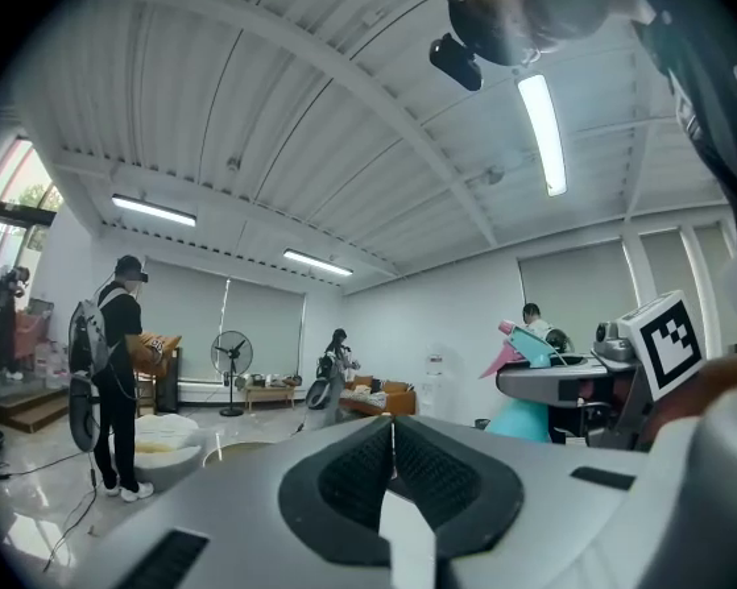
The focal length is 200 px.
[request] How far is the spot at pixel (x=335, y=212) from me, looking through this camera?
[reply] The spot at pixel (x=335, y=212) sits about 248.2 cm away.
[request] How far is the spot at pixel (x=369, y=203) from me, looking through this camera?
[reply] The spot at pixel (x=369, y=203) sits about 228.4 cm away.
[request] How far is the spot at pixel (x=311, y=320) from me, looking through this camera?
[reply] The spot at pixel (x=311, y=320) sits about 455.1 cm away.
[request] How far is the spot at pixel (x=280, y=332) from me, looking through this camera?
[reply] The spot at pixel (x=280, y=332) sits about 410.1 cm away.
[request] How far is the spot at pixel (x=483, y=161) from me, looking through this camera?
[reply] The spot at pixel (x=483, y=161) sits about 150.8 cm away.
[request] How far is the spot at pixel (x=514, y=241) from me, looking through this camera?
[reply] The spot at pixel (x=514, y=241) sits about 230.3 cm away.
